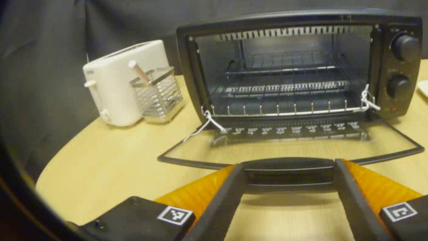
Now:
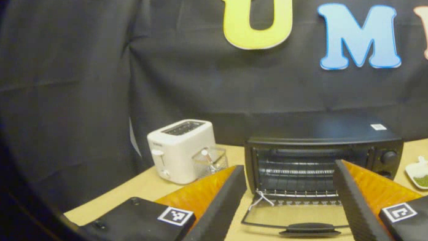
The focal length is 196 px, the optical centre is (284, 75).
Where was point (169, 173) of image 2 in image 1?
[108, 112]
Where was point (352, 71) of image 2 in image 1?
out of view
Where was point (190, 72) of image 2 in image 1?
out of view
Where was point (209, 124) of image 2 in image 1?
[158, 42]
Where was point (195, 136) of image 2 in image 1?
[136, 55]
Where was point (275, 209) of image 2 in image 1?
[237, 147]
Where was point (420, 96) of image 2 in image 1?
[418, 10]
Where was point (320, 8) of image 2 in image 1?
out of view
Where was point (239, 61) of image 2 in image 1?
out of view
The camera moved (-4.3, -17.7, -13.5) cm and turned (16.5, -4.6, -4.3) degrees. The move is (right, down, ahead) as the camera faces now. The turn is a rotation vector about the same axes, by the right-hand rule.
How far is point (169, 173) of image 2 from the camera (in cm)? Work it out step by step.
Match in image 1: (108, 112)
Lens distortion: too large to triangulate
Depth ~ 43.3 cm
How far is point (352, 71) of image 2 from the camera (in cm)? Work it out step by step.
Match in image 1: out of view, so can't triangulate
Depth ~ 78.5 cm
